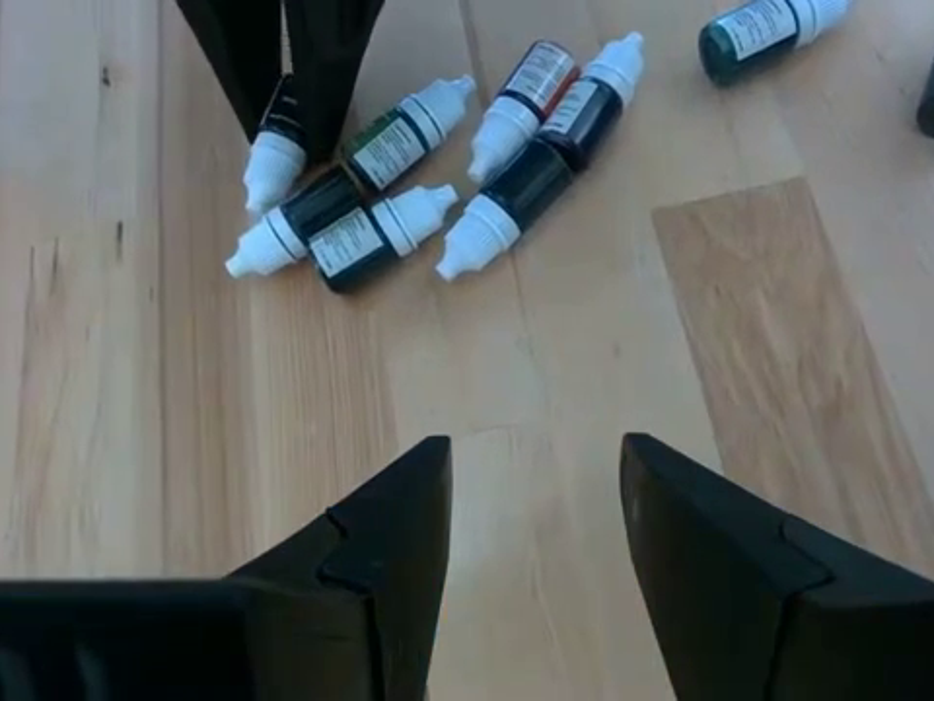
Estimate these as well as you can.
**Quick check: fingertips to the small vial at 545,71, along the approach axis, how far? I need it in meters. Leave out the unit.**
0.11

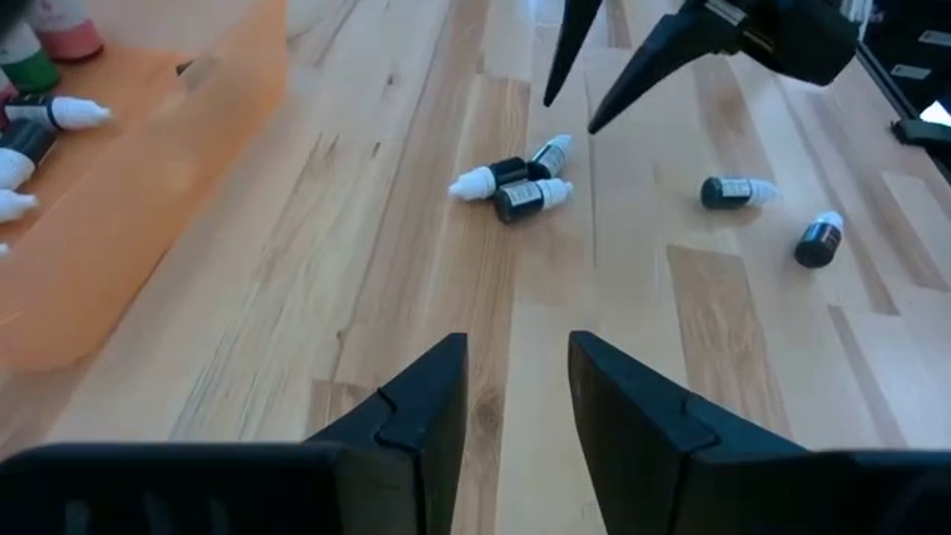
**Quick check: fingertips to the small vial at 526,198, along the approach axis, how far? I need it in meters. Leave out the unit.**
0.17

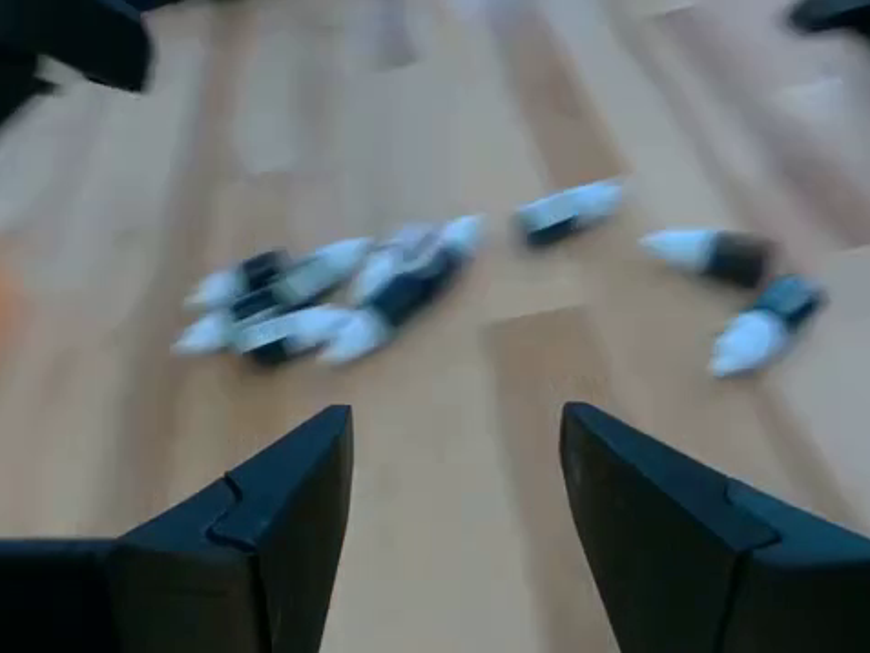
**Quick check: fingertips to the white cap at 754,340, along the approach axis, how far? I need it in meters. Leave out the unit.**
0.10

